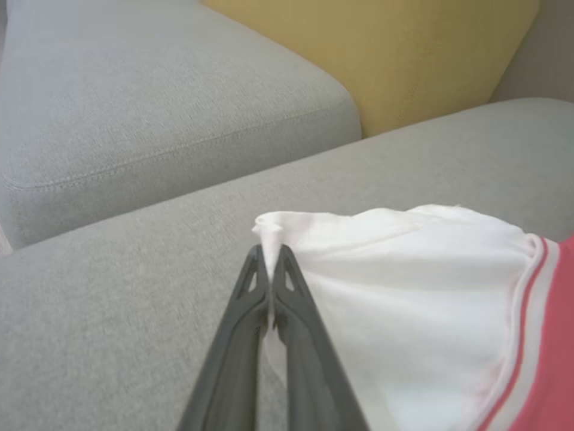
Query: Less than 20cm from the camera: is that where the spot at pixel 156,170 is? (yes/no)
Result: no
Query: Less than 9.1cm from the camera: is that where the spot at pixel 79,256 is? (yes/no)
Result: no
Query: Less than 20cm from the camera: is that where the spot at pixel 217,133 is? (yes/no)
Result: no
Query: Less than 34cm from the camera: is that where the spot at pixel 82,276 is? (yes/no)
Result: yes
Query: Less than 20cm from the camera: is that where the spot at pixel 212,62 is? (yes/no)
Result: no
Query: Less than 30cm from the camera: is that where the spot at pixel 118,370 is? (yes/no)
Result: yes
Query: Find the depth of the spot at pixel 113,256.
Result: 20.2cm
